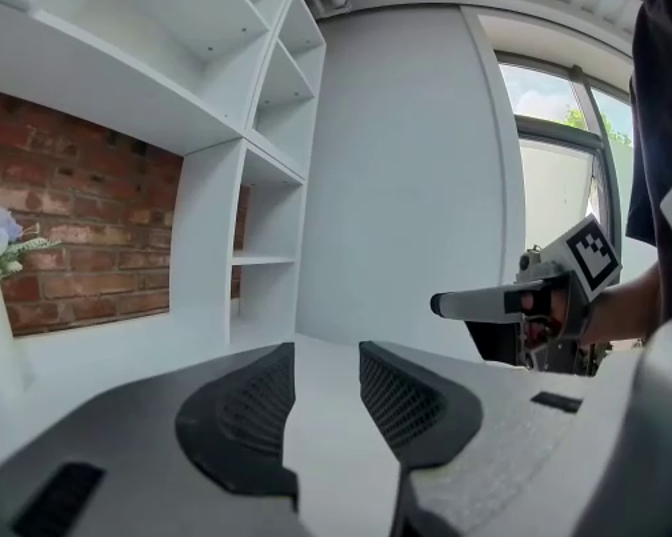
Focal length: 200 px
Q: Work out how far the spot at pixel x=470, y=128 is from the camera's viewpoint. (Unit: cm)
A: 69.2
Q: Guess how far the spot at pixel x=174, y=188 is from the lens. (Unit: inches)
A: 18.3
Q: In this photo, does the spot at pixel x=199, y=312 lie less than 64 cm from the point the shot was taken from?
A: Yep.
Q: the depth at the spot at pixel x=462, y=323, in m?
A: 0.774
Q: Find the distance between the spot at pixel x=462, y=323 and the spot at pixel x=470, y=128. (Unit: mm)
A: 871
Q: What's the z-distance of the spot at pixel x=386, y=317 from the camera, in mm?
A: 863
